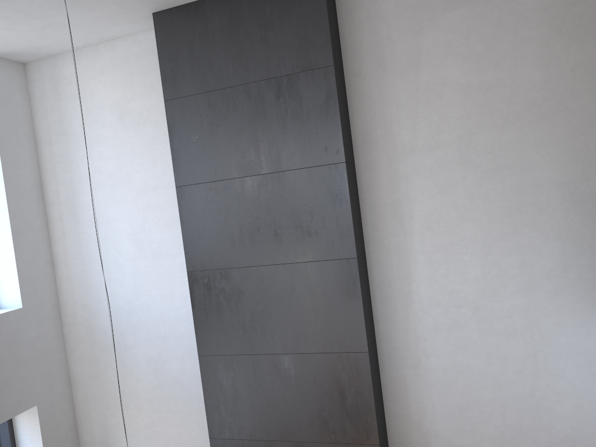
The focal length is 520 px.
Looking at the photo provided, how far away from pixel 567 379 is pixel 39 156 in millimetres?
5180

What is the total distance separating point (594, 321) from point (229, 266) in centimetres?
280

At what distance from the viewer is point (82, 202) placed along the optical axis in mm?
5128

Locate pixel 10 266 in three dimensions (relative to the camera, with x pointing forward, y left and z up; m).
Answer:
(4.91, 2.73, -0.41)

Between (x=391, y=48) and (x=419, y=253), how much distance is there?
163 cm

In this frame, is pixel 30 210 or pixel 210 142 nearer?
pixel 210 142

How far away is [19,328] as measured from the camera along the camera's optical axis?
4.85 m

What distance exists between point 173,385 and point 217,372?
790mm

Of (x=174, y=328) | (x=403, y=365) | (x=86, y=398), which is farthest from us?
(x=86, y=398)

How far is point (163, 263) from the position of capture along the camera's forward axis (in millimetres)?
4884

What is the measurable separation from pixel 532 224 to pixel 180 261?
3.02 metres

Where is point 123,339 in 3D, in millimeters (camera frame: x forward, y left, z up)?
(5100, 1722, -1147)

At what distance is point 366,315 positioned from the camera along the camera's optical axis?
13.2 ft

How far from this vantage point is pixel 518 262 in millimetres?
3871

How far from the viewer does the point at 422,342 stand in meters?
4.15

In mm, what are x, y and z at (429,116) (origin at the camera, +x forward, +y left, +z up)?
(3996, -1021, 831)

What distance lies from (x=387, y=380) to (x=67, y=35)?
4.11 meters

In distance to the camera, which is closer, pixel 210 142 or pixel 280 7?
pixel 280 7

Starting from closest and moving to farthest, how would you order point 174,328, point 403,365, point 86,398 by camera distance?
point 403,365
point 174,328
point 86,398

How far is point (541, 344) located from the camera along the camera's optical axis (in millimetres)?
3863

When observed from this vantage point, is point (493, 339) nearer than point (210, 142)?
Yes

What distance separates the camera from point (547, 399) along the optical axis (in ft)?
12.7

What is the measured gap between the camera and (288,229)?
410 cm
